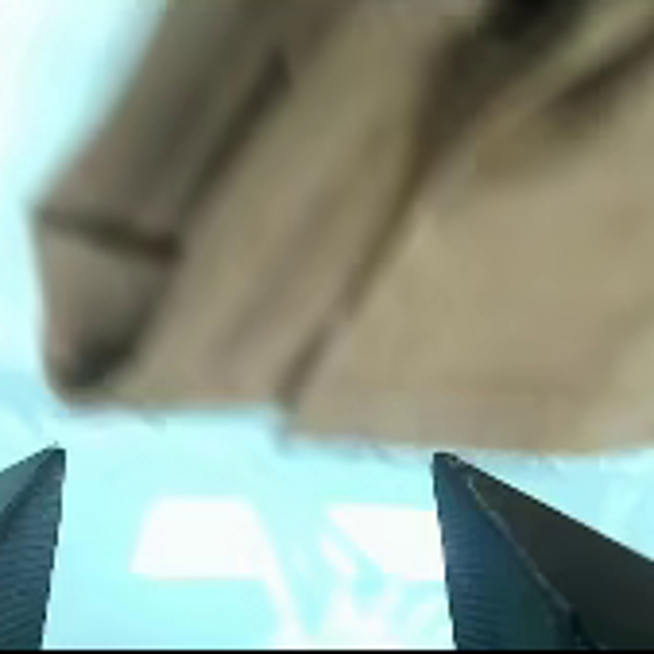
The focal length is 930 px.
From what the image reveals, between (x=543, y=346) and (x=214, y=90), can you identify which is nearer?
(x=214, y=90)

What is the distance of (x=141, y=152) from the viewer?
0.216m

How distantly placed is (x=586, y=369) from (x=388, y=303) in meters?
0.090

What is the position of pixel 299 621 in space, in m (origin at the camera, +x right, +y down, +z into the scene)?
(-0.009, 0.097, 0.306)

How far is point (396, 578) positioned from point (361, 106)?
0.543 ft

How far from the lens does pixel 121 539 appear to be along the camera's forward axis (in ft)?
0.853

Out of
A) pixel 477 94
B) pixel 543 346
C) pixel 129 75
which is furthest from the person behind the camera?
pixel 543 346

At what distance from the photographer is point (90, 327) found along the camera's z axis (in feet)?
0.749

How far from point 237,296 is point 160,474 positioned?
0.183 feet

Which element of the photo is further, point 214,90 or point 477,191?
point 477,191

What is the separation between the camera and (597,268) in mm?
302

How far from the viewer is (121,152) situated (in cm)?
21.3

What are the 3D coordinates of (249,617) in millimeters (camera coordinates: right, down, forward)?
(-25, 93, 295)

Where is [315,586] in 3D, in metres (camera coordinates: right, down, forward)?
(-0.004, 0.085, 0.303)

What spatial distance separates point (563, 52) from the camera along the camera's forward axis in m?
0.259

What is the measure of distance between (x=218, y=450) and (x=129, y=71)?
0.358ft

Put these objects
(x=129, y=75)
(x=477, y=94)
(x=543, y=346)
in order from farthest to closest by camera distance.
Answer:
1. (x=543, y=346)
2. (x=477, y=94)
3. (x=129, y=75)

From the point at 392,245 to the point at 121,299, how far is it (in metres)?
0.078

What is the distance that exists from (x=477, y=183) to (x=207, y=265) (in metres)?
0.082

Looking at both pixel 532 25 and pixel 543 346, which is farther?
pixel 543 346

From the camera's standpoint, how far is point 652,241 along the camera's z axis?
1.011 ft

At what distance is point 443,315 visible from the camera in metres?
0.280

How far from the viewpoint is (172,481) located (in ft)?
0.852
